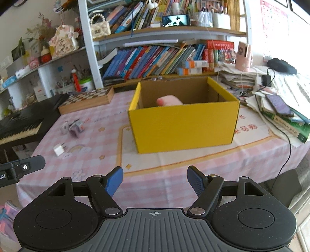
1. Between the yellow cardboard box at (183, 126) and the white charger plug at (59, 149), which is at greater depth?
The white charger plug is further away.
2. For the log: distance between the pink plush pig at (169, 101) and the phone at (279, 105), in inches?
approx 15.8 inches
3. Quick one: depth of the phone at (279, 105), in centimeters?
36.9 centimeters or so.
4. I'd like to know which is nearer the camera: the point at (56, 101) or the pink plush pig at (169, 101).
Should be the pink plush pig at (169, 101).
